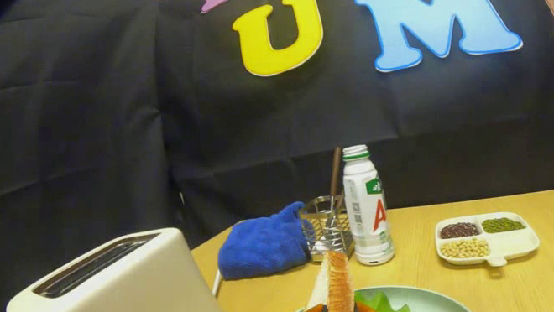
In this picture, how far from the camera is the point at [296, 121]? Report lengths in cm. A rough figure will do. Tell me briefly. Answer: Maybe 74 cm.
distance camera the point at [263, 199]
Report lengths in cm. A rough figure will do. Tell me briefly. Answer: Roughly 84 cm from the viewpoint.
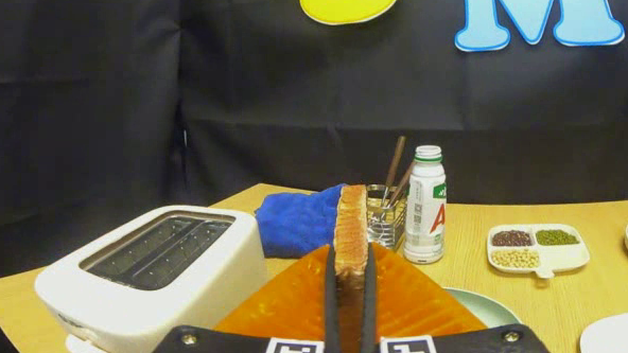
In this picture, how far from the camera is the point at [552, 6]? Report lengths in cm. A rough figure will do. Tell me briefly. Answer: Maybe 47 cm.
distance camera the point at [541, 22]
Report lengths in cm. A rough figure will do. Tell me briefly. Answer: Roughly 50 cm from the viewpoint.
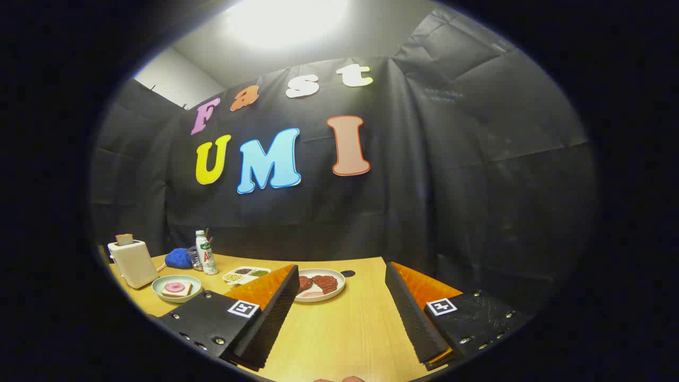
In this picture, how far from the camera is the point at [340, 226]? Report lengths in cm. A rough figure will do. Tell me briefly. Answer: Maybe 59 cm.
distance camera the point at [425, 225]
Report lengths in cm. A rough figure will do. Tell me briefly. Answer: Roughly 52 cm from the viewpoint.
